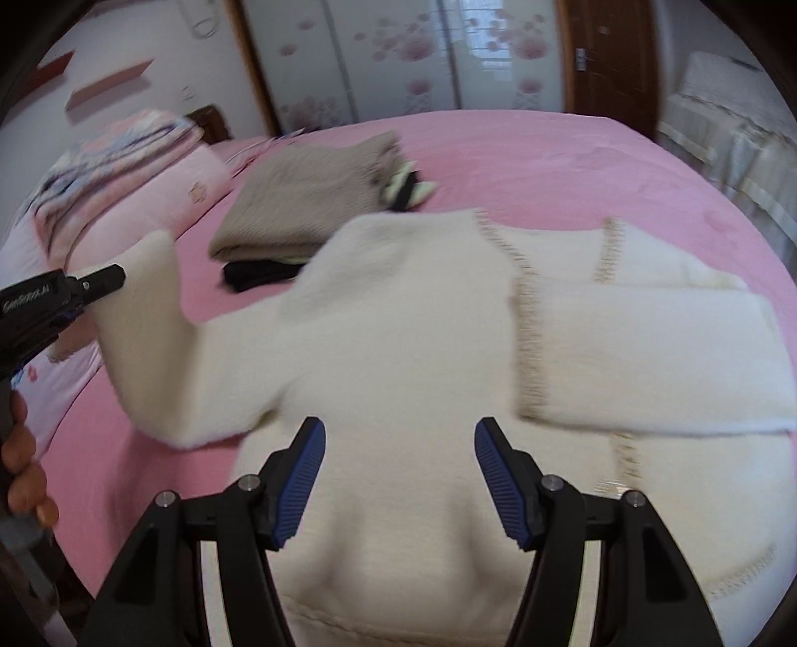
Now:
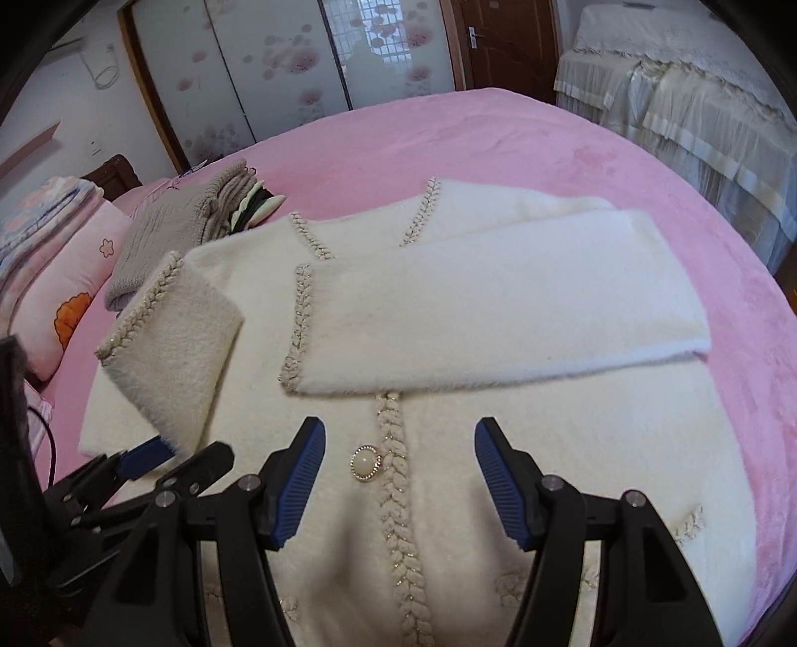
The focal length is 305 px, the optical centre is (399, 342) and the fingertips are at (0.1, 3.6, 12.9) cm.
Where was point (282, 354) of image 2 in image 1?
[504, 370]
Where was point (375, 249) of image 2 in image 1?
[576, 277]
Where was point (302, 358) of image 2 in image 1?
[544, 383]
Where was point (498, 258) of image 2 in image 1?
[680, 317]
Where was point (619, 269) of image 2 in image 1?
[754, 349]
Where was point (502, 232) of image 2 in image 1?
[678, 292]
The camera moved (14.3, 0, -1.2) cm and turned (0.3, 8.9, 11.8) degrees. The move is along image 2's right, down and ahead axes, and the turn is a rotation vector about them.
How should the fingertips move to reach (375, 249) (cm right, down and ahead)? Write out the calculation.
Match in image 1: (576, 277)
Lens distortion: too large to triangulate
Estimated depth ≈ 30.3 cm
Right of the camera ≈ -2.4 cm
Down from the camera ≈ -9.6 cm
From the fingertips = (right, down, depth) - fingertips = (-2.4, -9.6, 30.3) - (0.1, 3.6, 12.9) = (-2.5, -13.2, 17.4) cm
Between the fingers? no
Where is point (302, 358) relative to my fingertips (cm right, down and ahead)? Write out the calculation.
Match in image 1: (544, 383)
Lens distortion: small
With the camera's turn undone = (544, 383) rotated by (-0.3, -8.9, -11.8) degrees = (495, 358)
Parallax in x = 495 - 302 = 193 px
Pixels from centre = 495 - 399 = 96 px
Depth = (focal length · move right - pixels from centre · move ahead) / parallax = (305 · 14.3 - 96 · (-1.2)) / 193 = (4361.5 - (-115.2)) / 193 = 4476.7 / 193 = 23.2 cm
Right of the camera ≈ -7.6 cm
Down from the camera ≈ 1.2 cm
From the fingertips = (right, down, depth) - fingertips = (-7.6, 1.2, 23.2) - (0.1, 3.6, 12.9) = (-7.7, -2.4, 10.3) cm
Between the fingers? no
